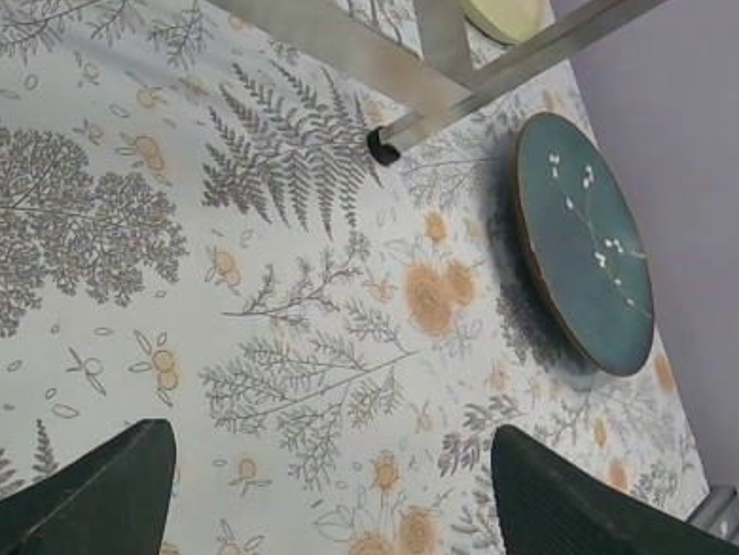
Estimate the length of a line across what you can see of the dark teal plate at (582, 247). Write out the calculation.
Actual span ≈ 21.2 cm
Opposite edges: (541, 113), (622, 374)
Span in pixels = √((622 − 541)² + (374 − 113)²) = 273 px
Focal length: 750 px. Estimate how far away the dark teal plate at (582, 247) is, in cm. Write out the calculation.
Depth = focal length × actual span ÷ span in pixels = 750 × 21.2 ÷ 273 = 58.2 cm
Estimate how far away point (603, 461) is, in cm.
56.4
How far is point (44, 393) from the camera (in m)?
0.260
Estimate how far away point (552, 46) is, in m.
0.365
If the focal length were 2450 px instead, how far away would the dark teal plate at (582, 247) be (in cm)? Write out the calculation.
Depth = focal length × actual span ÷ span in pixels = 2450 × 21.2 ÷ 273 = 190.3 cm
